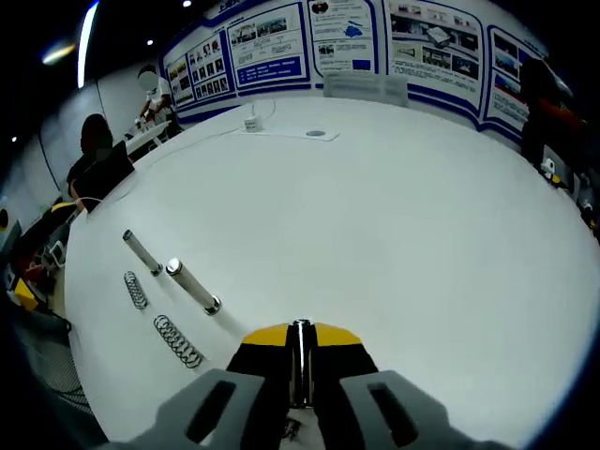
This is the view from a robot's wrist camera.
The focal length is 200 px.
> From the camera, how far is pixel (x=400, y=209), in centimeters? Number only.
20.0
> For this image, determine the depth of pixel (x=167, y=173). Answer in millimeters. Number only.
350
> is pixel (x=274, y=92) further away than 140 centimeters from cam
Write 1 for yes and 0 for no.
1
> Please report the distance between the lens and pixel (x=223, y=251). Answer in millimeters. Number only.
181
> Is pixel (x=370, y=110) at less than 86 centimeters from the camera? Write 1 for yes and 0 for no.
1
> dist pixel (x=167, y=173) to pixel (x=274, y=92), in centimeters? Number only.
232.1
